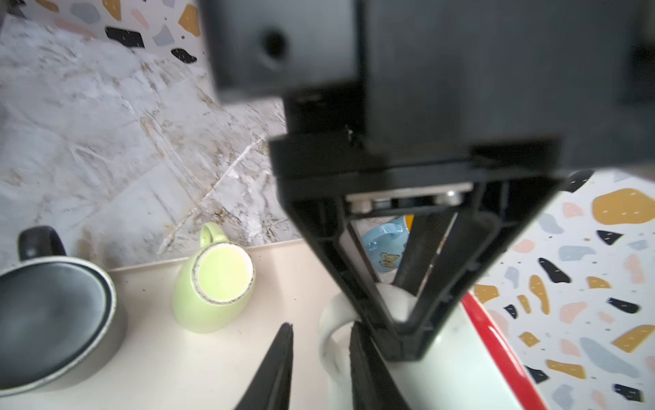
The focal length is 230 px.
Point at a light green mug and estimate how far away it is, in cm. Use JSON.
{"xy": [215, 282], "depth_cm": 21.2}
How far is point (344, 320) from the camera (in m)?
0.095
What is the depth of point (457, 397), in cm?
8.1
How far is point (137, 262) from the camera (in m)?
0.275
